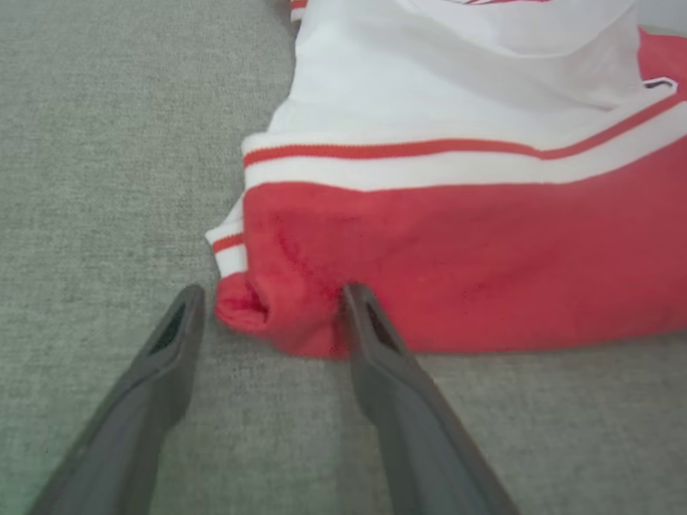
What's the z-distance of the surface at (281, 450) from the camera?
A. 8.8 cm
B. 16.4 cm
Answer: A
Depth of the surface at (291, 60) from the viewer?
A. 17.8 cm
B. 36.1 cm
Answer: A
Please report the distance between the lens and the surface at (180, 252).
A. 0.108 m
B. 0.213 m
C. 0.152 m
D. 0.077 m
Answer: A
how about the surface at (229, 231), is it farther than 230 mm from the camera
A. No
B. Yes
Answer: A
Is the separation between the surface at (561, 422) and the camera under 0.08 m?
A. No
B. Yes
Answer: A
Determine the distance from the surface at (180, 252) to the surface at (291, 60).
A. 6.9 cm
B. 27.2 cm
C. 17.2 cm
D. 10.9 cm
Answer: D
